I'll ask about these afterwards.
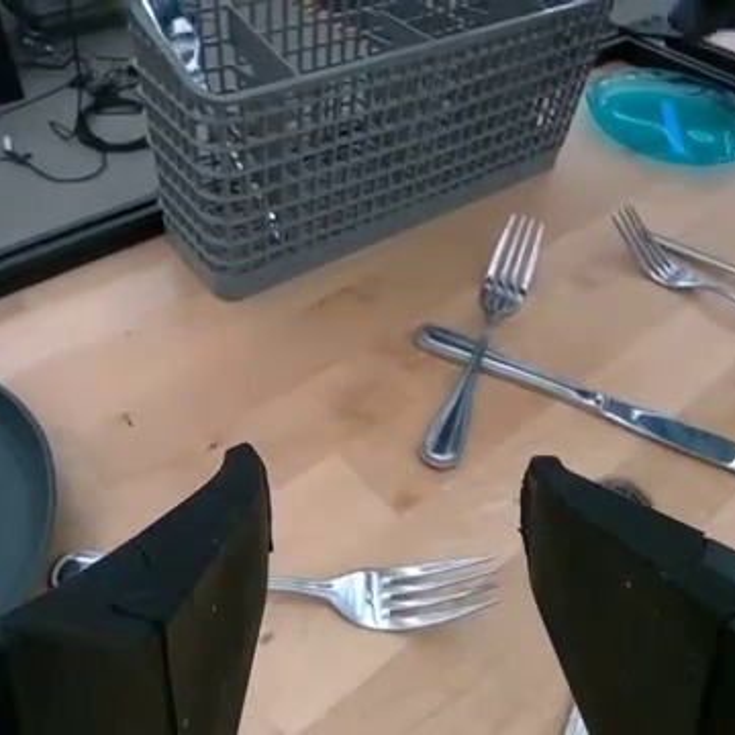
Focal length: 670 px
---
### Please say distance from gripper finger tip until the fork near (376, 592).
188 mm.

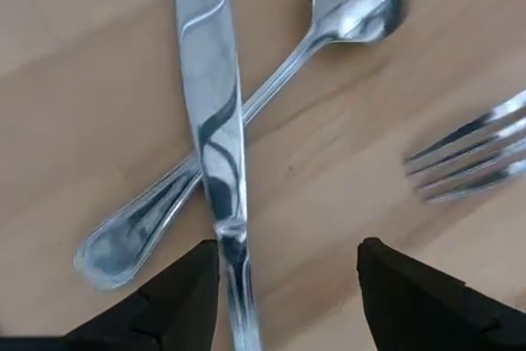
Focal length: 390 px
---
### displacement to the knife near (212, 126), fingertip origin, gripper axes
Left by 24 mm, then up by 27 mm, then forward by 41 mm.

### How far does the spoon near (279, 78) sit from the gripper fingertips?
73 mm.

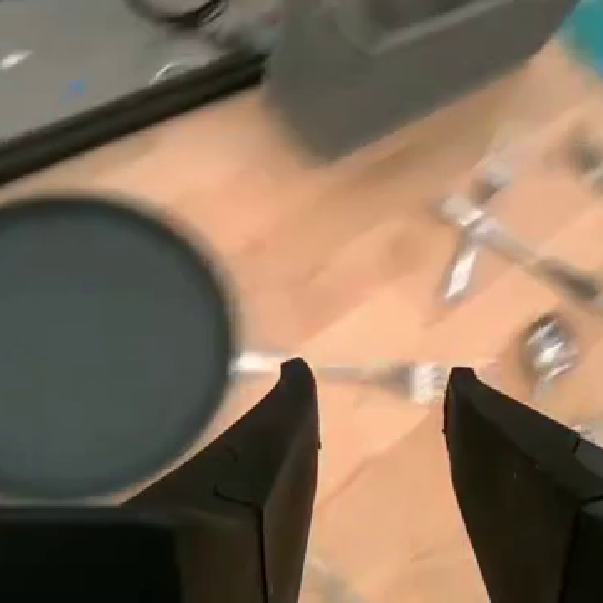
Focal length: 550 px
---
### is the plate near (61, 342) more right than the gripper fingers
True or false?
False.

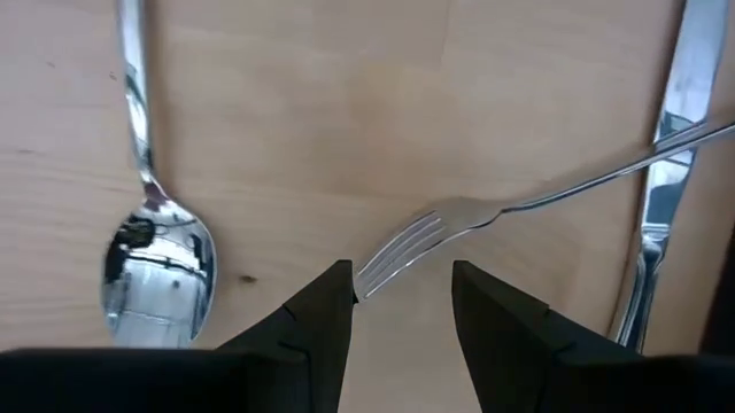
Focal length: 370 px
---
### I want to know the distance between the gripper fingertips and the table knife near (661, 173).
105 mm.

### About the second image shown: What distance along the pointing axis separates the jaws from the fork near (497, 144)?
55 mm.

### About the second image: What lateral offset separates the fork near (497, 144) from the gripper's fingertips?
Right by 90 mm.

